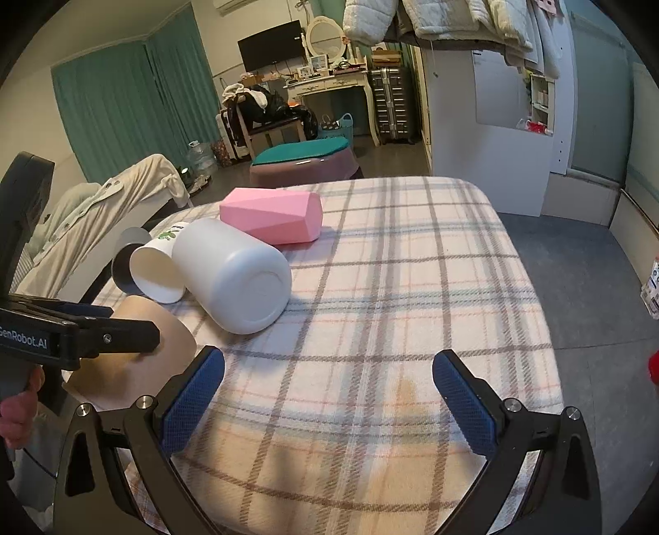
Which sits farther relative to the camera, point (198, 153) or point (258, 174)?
point (198, 153)

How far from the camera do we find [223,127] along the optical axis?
2.264 meters

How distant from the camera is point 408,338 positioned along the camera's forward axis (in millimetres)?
158

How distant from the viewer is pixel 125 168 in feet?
7.052

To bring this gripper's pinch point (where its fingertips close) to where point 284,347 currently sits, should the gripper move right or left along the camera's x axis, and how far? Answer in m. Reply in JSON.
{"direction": "left", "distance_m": 0.033}

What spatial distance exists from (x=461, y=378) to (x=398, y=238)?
0.562 ft

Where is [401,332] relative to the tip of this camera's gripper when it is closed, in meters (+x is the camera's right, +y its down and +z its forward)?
(0.047, 0.001, 0.033)

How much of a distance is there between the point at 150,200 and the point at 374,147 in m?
1.851

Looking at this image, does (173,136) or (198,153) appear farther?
(173,136)

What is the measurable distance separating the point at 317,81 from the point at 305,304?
228.0cm

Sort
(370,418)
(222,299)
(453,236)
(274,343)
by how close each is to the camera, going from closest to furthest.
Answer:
(370,418) → (222,299) → (274,343) → (453,236)

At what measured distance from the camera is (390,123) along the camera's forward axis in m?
1.839

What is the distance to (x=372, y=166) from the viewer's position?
1.701 meters

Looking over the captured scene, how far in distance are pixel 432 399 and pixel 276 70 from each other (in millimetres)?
2990

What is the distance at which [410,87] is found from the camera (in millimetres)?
1610

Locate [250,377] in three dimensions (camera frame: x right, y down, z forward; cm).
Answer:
(-5.5, 7.0, 16.1)

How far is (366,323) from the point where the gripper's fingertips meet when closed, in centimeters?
5.2

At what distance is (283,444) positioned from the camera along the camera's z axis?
0.123 metres

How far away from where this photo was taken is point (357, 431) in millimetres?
122

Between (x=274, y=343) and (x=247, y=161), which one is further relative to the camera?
(x=247, y=161)

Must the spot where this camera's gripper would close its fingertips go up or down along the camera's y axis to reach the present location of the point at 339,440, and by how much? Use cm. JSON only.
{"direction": "down", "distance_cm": 5.5}

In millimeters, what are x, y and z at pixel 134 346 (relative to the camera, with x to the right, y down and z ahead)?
(-107, 38, 105)

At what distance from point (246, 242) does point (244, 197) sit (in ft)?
0.335

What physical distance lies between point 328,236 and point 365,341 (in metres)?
0.129

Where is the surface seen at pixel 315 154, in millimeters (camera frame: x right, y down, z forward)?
(-39, -334, 638)

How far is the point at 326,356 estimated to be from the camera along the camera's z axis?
0.531ft

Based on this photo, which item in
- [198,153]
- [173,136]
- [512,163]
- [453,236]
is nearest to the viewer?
[453,236]
